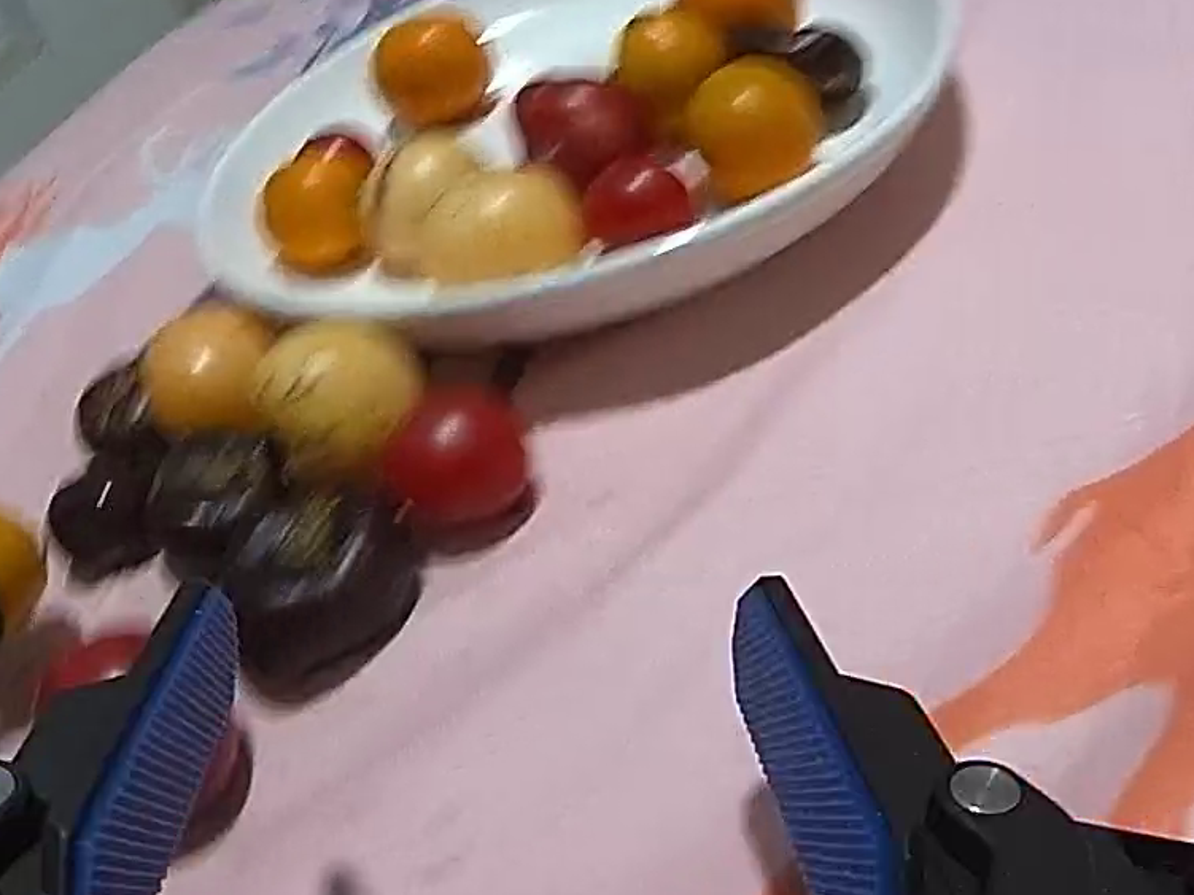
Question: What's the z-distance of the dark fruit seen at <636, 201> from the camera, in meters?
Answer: roughly 0.239 m

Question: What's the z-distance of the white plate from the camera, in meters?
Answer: roughly 0.405 m

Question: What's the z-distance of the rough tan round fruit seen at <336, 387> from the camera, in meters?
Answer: roughly 0.216 m

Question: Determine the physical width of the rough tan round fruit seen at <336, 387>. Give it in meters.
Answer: roughly 0.035 m

